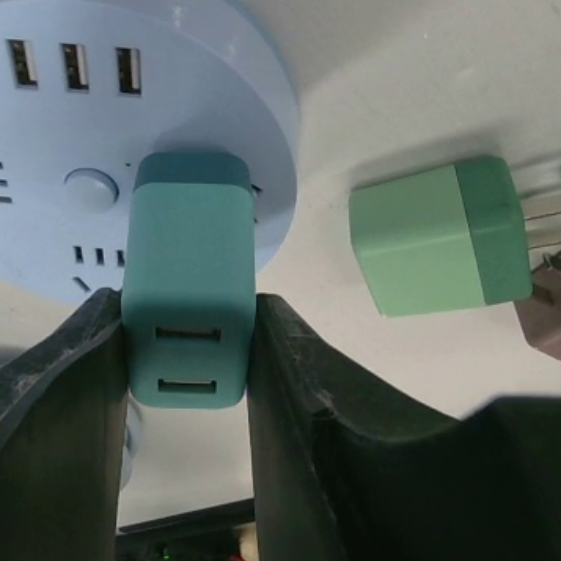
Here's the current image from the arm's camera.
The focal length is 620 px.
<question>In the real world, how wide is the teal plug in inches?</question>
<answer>1.0 in</answer>
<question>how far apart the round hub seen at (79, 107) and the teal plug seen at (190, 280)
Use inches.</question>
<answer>2.0 in</answer>
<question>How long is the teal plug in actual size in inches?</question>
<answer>2.3 in</answer>
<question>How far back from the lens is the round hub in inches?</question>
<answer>5.5 in</answer>
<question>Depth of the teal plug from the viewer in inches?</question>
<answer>4.7 in</answer>
